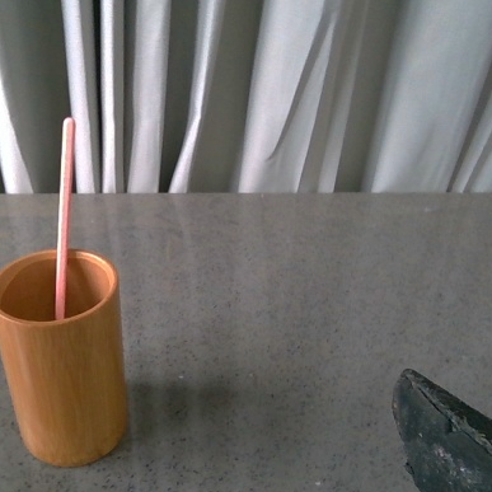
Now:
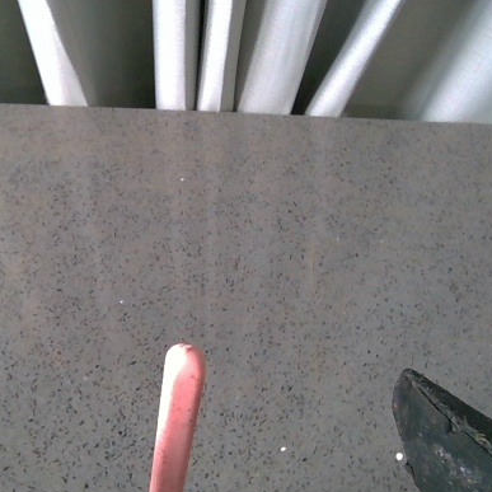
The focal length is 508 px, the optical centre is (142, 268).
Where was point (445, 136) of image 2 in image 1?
[246, 198]
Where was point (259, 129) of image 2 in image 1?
[139, 199]
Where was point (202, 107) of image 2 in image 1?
[105, 191]
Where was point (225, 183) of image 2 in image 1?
[118, 221]
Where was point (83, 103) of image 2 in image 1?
[30, 190]
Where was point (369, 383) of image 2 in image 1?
[198, 294]
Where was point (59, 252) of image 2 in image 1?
[14, 254]
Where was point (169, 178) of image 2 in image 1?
[84, 221]
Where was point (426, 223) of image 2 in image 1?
[233, 232]
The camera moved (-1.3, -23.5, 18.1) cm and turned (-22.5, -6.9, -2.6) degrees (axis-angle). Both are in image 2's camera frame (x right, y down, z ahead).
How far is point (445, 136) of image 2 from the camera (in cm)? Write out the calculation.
In image 1: (246, 198)
Lens distortion: small
Corrected for the turn = (246, 198) rotated by (22.5, 6.9, 2.6) degrees = (342, -29)
Disparity in y = -29 - 136 = -165 px
Pixels from centre = -29 - 268 = -297 px
Depth = (focal length * move down - pixels from centre * move ahead) / disparity = (508 * (-23.5) - (-297) * 18.1) / (-165) = (-11938 - (-5375.7)) / (-165) = -6562.3 / (-165) = 39.8 cm
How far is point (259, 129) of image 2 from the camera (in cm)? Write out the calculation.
In image 1: (139, 199)
Lens distortion: small
Corrected for the turn = (139, 199) rotated by (22.5, 6.9, 2.6) degrees = (214, -28)
Disparity in y = -28 - 129 = -157 px
Pixels from centre = -28 - 268 = -296 px
Depth = (focal length * move down - pixels from centre * move ahead) / disparity = (508 * (-23.5) - (-296) * 18.1) / (-157) = (-11938 - (-5357.6)) / (-157) = -6580.4 / (-157) = 41.9 cm
